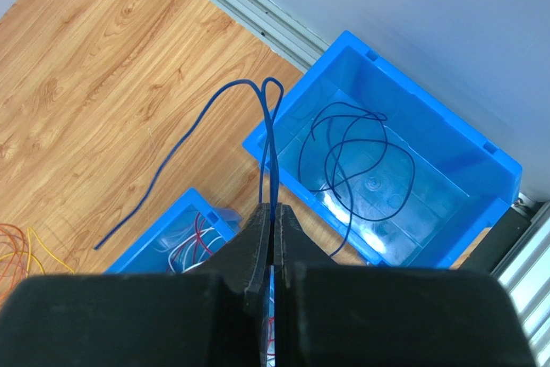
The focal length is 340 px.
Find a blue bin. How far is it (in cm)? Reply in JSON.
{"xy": [371, 139], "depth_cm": 42.1}
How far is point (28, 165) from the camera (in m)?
0.471
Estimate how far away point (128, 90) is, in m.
0.469
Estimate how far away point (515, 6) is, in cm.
23.6
